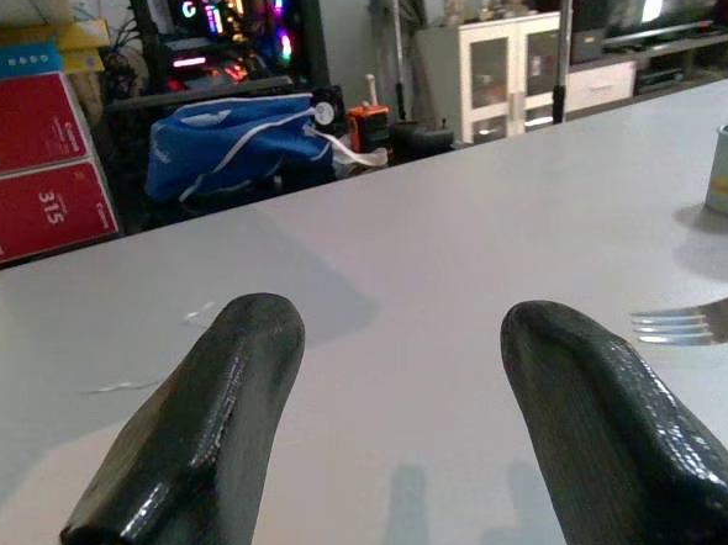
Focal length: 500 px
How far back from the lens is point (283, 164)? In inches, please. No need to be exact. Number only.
32
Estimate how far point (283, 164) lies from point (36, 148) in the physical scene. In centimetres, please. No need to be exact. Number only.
34
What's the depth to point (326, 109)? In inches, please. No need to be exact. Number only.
41
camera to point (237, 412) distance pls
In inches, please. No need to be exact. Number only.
3
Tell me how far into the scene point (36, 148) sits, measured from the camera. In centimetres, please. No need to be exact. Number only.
63
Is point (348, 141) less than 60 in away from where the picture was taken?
Yes
